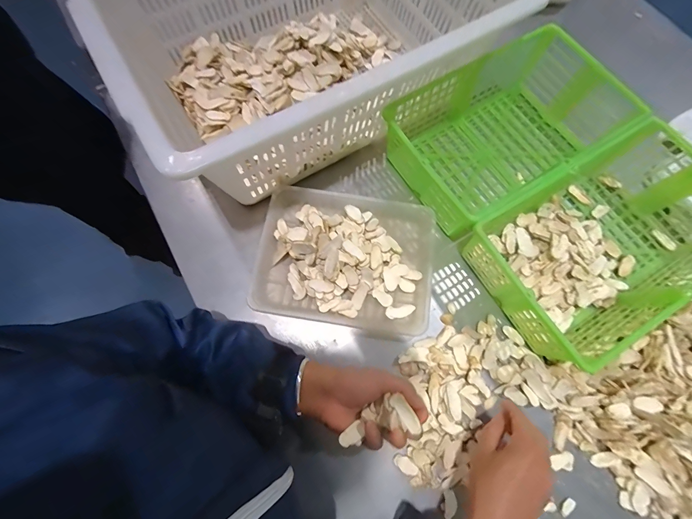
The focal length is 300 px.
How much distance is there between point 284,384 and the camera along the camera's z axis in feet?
1.087

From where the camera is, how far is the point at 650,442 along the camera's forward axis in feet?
1.302

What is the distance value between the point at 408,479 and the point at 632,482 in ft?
0.958

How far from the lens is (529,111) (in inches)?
22.44

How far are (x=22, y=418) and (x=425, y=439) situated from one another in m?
0.393

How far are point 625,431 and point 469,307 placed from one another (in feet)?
0.787

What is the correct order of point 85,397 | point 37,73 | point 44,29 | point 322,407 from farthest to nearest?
point 37,73 > point 44,29 > point 322,407 > point 85,397

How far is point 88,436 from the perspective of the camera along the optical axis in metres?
0.174

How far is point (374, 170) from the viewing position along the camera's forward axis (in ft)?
1.753

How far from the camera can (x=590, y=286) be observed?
45.5 cm

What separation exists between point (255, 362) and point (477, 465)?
0.905ft

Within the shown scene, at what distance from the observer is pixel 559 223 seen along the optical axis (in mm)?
475

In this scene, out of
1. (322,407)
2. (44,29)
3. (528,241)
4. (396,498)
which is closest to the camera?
(322,407)

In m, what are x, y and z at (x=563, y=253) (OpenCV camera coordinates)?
(0.324, -0.009, 0.449)

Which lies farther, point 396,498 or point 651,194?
point 651,194

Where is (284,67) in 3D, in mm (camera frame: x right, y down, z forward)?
(-96, -299, 469)

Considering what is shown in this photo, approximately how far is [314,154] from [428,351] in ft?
1.113

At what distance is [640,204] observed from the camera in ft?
1.625

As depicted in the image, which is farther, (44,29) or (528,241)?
(44,29)

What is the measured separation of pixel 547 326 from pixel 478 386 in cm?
12.5

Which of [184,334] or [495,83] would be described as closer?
[184,334]

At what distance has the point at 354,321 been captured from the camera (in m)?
0.442

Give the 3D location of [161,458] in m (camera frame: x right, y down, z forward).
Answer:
(-0.120, 0.129, 0.195)
